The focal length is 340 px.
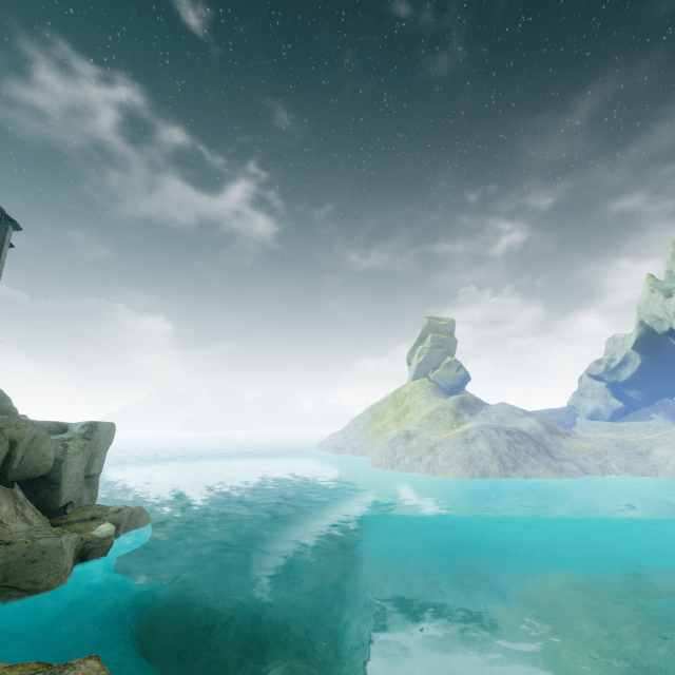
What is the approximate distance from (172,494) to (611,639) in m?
54.2

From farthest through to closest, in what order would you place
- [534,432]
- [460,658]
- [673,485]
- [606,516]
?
1. [534,432]
2. [673,485]
3. [606,516]
4. [460,658]

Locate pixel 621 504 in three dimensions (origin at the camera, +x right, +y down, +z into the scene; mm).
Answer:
(21147, 12437, 25109)

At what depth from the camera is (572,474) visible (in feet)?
97.5

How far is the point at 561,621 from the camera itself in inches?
715

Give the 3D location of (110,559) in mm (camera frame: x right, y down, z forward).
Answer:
(-10649, 10402, 15812)

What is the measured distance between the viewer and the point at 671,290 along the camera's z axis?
45188mm

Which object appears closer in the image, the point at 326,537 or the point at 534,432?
the point at 326,537

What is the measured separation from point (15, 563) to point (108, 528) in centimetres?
385

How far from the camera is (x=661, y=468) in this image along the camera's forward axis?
29.1 meters

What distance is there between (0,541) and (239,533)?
2263 centimetres

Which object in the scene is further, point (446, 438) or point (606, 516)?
point (446, 438)

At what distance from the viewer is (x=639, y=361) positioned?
173ft

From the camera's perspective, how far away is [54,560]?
36.0 feet

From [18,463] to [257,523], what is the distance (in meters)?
22.8

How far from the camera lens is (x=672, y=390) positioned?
53438 millimetres

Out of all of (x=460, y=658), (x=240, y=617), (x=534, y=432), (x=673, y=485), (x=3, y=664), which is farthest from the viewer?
(x=534, y=432)

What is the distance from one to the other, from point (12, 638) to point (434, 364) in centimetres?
6085

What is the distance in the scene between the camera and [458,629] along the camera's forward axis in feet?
59.3

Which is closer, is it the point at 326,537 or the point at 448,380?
the point at 326,537

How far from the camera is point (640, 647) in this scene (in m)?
15.5

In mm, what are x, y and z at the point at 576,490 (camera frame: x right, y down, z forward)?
(19133, 12291, 27031)

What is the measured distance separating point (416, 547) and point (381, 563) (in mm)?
2610
